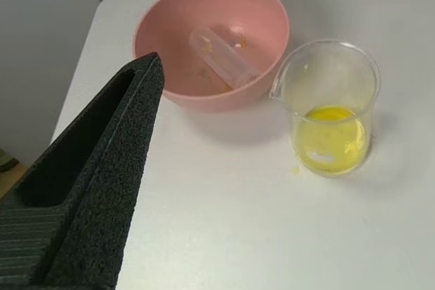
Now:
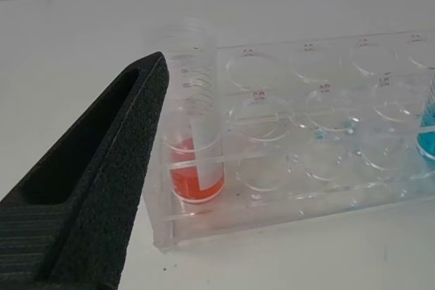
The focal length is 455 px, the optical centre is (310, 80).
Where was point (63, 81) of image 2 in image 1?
out of view
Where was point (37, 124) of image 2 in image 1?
out of view
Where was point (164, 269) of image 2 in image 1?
out of view
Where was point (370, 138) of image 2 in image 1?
out of view
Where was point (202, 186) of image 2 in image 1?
out of view
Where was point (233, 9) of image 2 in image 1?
out of view
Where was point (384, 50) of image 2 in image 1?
out of view
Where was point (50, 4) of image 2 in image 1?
out of view
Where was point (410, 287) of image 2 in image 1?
out of view
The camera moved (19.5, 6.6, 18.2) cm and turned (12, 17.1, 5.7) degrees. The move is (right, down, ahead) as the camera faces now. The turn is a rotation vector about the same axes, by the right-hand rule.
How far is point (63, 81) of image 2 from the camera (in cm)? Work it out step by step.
Match in image 1: out of view, so can't triangulate
Estimated depth ≈ 33.9 cm
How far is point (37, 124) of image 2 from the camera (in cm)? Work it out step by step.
Match in image 1: out of view, so can't triangulate
Estimated depth ≈ 30.8 cm
